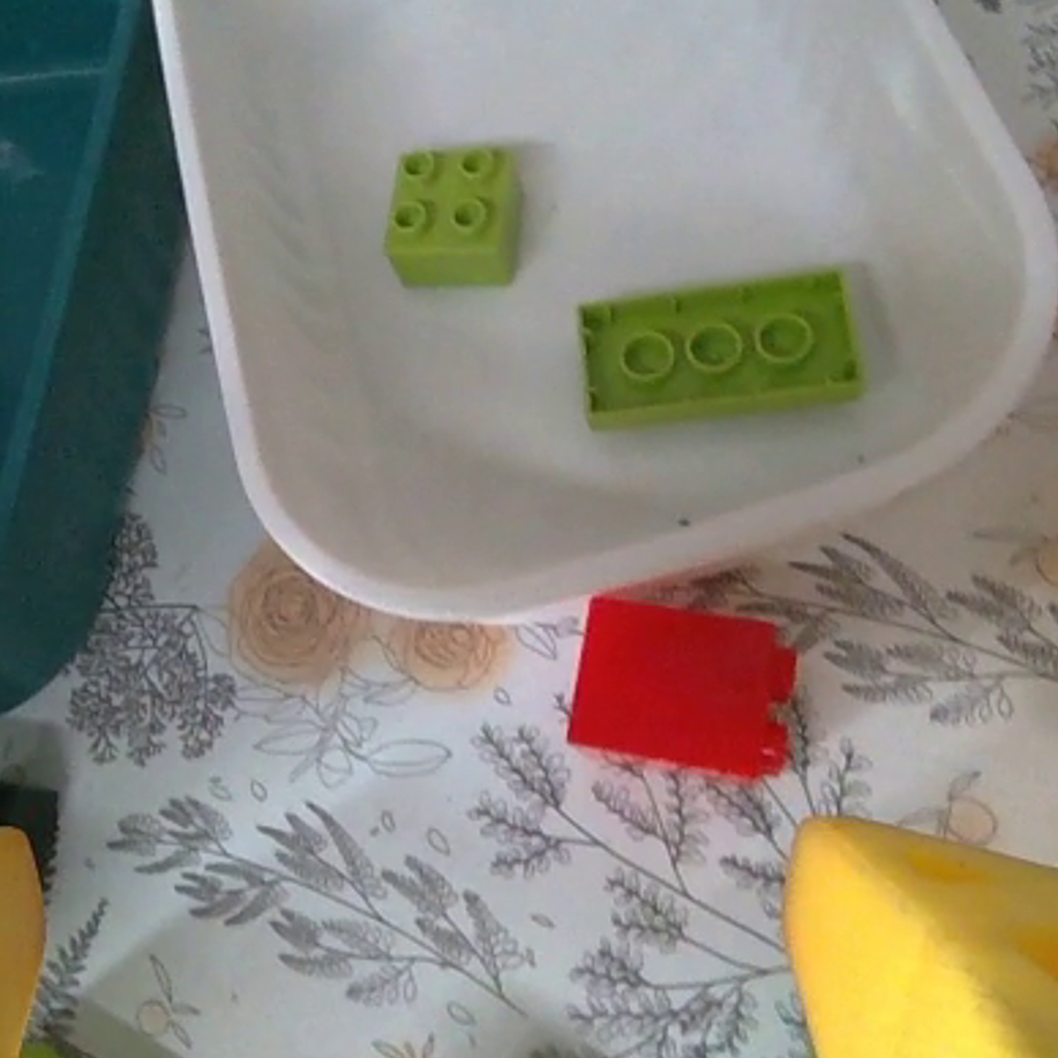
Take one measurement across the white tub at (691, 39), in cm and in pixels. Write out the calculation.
True size ≈ 16.7 cm
Edge pixels: (194, 253), (995, 115)
Size in the image = √((995 - 194)² + (253 - 115)²) = 813 px
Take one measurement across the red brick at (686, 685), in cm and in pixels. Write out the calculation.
True size ≈ 3.2 cm
Edge pixels: (673, 768), (698, 612)
Size in the image = √((698 - 673)² + (768 - 612)²) = 158 px
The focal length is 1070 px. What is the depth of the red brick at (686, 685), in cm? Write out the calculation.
Depth = focal length · true size / size in the image = 1070 · 3.2 / 158 = 21.7 cm
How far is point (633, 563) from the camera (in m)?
0.193
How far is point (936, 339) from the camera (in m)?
0.236
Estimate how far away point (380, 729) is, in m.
0.262
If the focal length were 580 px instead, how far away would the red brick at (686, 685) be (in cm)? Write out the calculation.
Depth = focal length · true size / size in the image = 580 · 3.2 / 158 = 11.7 cm
